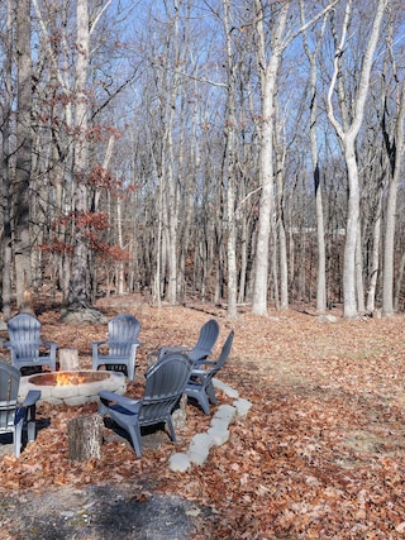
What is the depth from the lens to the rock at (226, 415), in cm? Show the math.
Edges: (212, 416), (236, 416)
Real span across the line of sight ≈ 29.0 cm
Span in pixels = 236 − 212 = 24 px
Focal length ≈ 500 px
Distance from the camera = focal length × real span / span in pixels = 500 × 29.0 / 24 = 604.2 cm
